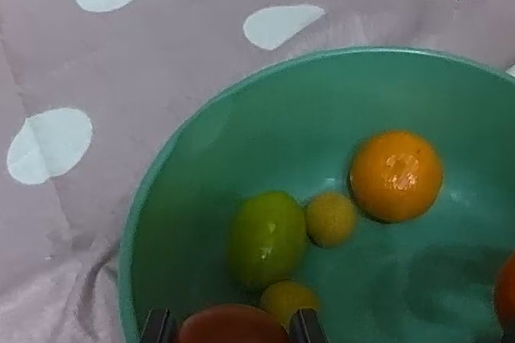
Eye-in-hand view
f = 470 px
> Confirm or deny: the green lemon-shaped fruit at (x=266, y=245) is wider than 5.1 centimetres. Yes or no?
no
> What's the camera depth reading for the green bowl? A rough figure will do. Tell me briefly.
About 22 centimetres.
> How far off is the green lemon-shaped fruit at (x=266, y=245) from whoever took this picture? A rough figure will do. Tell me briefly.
Estimated at 21 centimetres.
